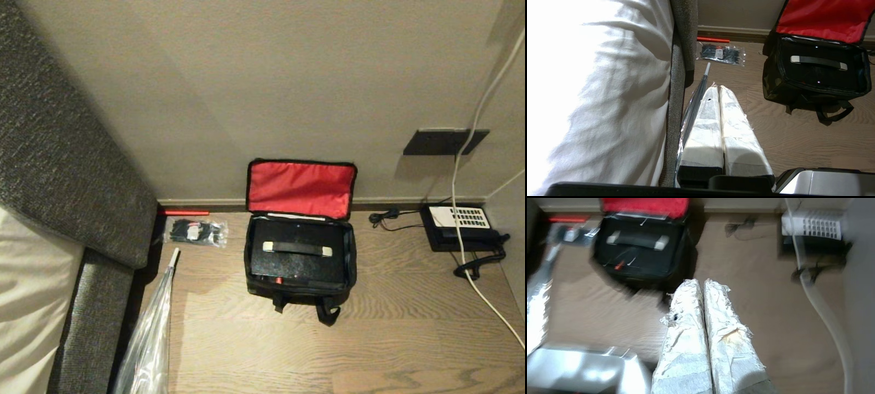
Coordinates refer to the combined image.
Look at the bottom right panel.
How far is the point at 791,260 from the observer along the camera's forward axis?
35.93 inches

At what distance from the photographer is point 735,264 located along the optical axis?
92.1cm

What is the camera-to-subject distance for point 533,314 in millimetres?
877

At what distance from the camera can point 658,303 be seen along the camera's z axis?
881mm

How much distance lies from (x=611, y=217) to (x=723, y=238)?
42.8cm

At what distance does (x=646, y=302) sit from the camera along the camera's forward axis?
885mm

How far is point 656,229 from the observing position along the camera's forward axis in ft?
2.65

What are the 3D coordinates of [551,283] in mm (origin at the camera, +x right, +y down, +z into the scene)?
(-613, -51, 934)

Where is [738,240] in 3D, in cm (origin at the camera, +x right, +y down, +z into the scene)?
(14.1, -21.3, 95.5)

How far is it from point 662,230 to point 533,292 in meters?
0.59

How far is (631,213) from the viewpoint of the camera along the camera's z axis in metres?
0.83

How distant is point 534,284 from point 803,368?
104.2cm

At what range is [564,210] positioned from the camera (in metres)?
0.98

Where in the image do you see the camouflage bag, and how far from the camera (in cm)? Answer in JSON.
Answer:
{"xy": [644, 267], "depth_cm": 76.1}

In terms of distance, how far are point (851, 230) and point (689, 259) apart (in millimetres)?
552
